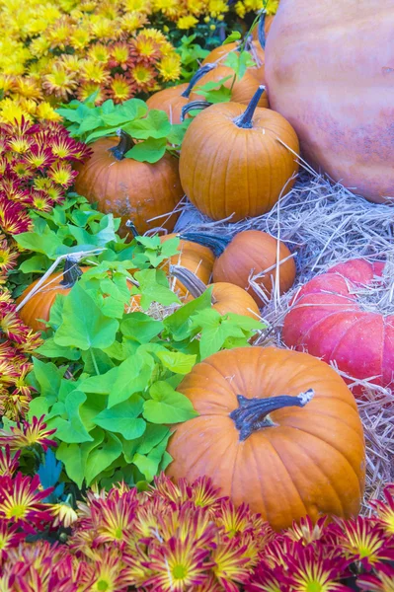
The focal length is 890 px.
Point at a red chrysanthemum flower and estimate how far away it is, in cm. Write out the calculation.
Pixel: (315, 570)
Endpoints: (277, 571), (348, 574)
Span in pixels = √((348 - 277)² + (574 - 571)²) = 71 px
Actual span ≈ 7.5 cm
Distance from the camera = focal length · actual span / span in pixels = 890 · 7.5 / 71 = 94.0 cm
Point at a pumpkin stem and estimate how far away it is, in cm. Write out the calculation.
Pixel: (261, 410)
Endpoints: (234, 422), (313, 392)
Span in pixels = √((313 - 234)² + (422 - 392)²) = 85 px
Actual span ≈ 11.6 cm
Distance from the camera = focal length · actual span / span in pixels = 890 · 11.6 / 85 = 121.5 cm
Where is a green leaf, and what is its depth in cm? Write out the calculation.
Pixel: (84, 323)
Endpoints: (65, 298), (104, 347)
Span in pixels = √((104 - 65)² + (347 - 298)²) = 63 px
Actual span ≈ 9.3 cm
Distance from the camera = focal length · actual span / span in pixels = 890 · 9.3 / 63 = 131.4 cm
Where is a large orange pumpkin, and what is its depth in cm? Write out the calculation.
Pixel: (274, 434)
Endpoints: (181, 383), (362, 487)
Span in pixels = √((362 - 181)² + (487 - 383)²) = 209 px
Actual span ≈ 29.2 cm
Distance from the camera = focal length · actual span / span in pixels = 890 · 29.2 / 209 = 124.3 cm
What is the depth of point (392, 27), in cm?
174.4
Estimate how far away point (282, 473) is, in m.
1.21
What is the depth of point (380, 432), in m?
1.51
